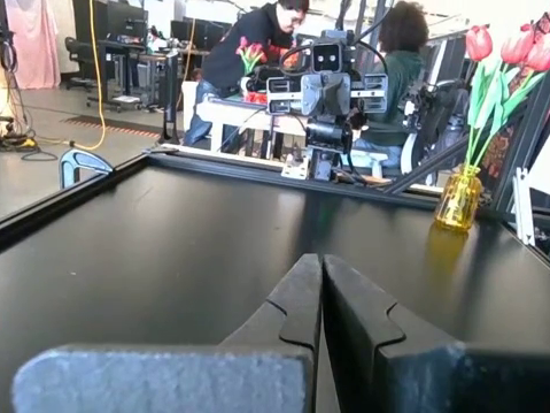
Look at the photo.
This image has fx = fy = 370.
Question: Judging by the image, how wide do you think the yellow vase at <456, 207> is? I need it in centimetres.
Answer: 5.8 centimetres.

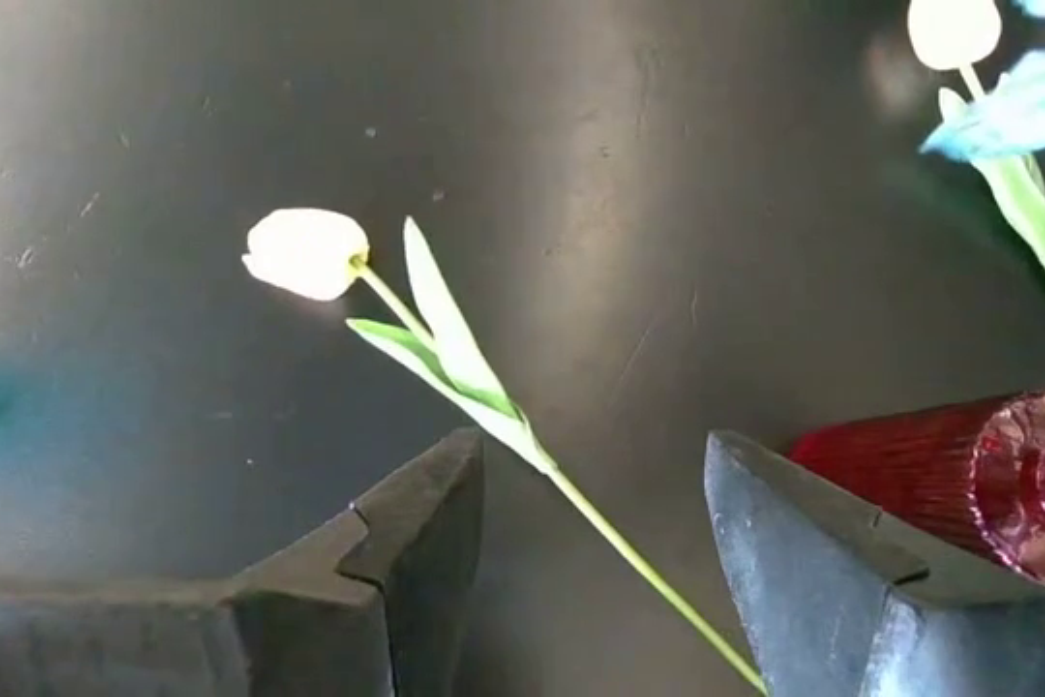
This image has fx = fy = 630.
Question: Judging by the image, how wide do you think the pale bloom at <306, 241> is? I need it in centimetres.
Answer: 4.5 centimetres.

